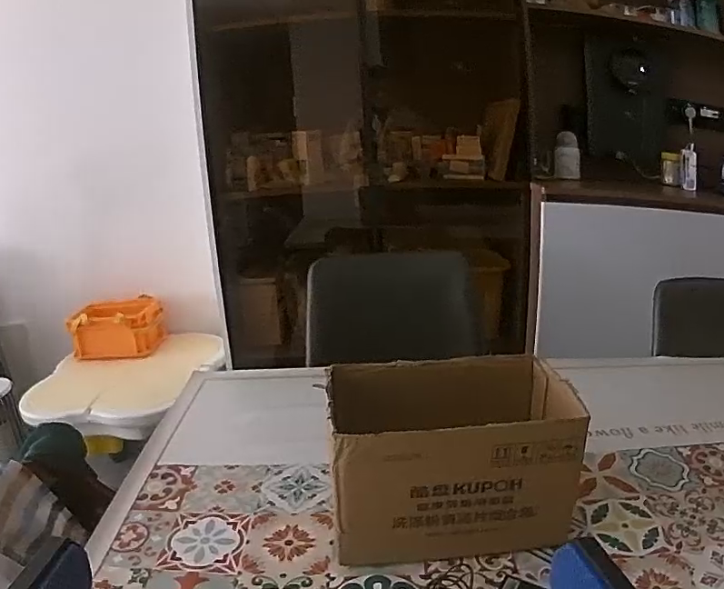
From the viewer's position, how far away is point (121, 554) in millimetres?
505

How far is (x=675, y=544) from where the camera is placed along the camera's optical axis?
1.585ft

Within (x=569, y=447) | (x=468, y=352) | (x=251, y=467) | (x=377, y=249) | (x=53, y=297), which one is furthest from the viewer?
(x=53, y=297)

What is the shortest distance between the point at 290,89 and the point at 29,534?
1.220 m

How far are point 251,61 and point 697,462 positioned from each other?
1.338 m

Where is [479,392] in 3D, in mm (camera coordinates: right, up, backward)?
(128, -104, -592)

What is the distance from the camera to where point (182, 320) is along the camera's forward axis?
1.893m

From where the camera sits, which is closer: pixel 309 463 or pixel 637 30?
pixel 309 463

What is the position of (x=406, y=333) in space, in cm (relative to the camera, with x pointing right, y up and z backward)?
(9.9, -8.5, -123.7)

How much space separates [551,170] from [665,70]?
1.968ft

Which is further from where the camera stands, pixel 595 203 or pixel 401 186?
pixel 401 186

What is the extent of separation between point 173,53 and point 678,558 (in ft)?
6.129

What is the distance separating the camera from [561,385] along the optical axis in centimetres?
52.1

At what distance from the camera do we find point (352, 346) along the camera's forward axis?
1231mm

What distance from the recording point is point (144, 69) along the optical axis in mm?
1676

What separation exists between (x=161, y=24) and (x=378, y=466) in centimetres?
172.9

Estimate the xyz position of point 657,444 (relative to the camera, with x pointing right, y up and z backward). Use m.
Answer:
(0.411, -0.190, -0.674)

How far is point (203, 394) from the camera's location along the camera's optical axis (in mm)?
879

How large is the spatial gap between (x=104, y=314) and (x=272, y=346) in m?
0.629

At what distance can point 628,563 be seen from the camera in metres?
0.468

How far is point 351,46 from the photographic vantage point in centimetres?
136.7

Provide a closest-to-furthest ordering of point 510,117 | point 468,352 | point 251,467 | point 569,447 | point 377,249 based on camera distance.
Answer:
1. point 569,447
2. point 251,467
3. point 468,352
4. point 510,117
5. point 377,249

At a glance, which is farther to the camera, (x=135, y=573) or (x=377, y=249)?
(x=377, y=249)
